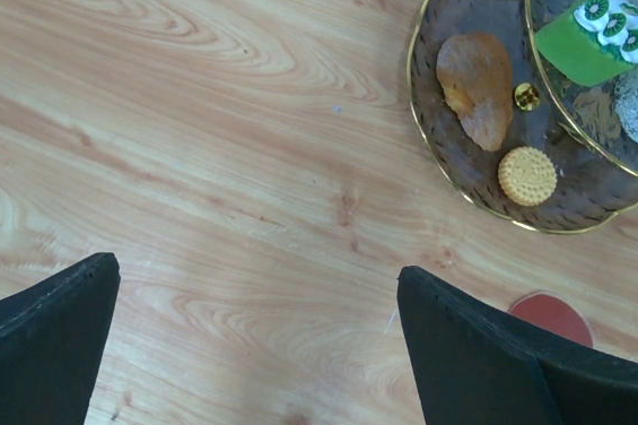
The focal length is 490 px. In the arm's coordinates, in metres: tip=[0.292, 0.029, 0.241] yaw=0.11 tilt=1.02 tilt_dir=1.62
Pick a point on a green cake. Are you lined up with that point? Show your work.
Green cake: at (591, 41)
Going straight down, the gripper lands at: (227, 276)
Offset right in the image ≈ 0.190 m
Offset up in the image ≈ 0.131 m
Image right, in the arm's axes = (cos(yaw), sin(yaw)) = (cos(0.11), sin(0.11)) = (0.994, 0.110)
Image up, in the arm's axes = (-sin(yaw), cos(yaw)) = (-0.110, 0.994)
Move = offset right × image right + offset up × image up = 0.190 × (0.994, 0.110) + 0.131 × (-0.110, 0.994) = (0.174, 0.151) m
Target = tip + move = (0.292, 0.029) + (0.174, 0.151) = (0.466, 0.180) m
Length of the move = √(0.174² + 0.151²) = 0.230 m
Lined up (within 0.02 m)? 0.230 ≥ 0.02, so no
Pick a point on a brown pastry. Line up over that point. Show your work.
Brown pastry: at (474, 70)
Going straight down, the gripper lands at: (227, 276)
Offset right in the image ≈ 0.190 m
Offset up in the image ≈ 0.166 m
Image right, in the arm's axes = (cos(yaw), sin(yaw)) = (cos(0.11), sin(0.11)) = (0.994, 0.110)
Image up, in the arm's axes = (-sin(yaw), cos(yaw)) = (-0.110, 0.994)
Move = offset right × image right + offset up × image up = 0.190 × (0.994, 0.110) + 0.166 × (-0.110, 0.994) = (0.171, 0.186) m
Target = tip + move = (0.292, 0.029) + (0.171, 0.186) = (0.463, 0.215) m
Length of the move = √(0.171² + 0.186²) = 0.253 m
Lined up before moving (within 0.02 m)? 0.253 ≥ 0.02, so no
